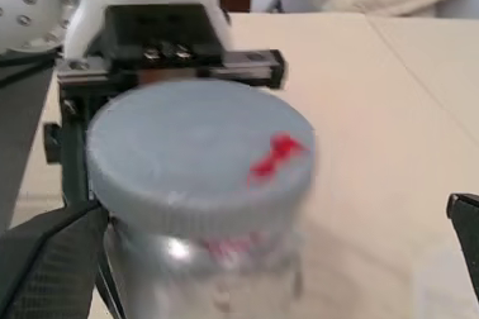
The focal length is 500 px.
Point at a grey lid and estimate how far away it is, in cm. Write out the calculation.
Location: (178, 151)
Edges: (88, 158), (314, 158)
Apparent size = 314 - 88 = 226 px
Real size ≈ 4.3 cm
Depth = focal length × real size / apparent size = 500 × 4.3 / 226 = 9.5 cm
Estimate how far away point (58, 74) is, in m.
0.145
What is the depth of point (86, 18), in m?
0.162
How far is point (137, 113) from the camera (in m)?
0.107
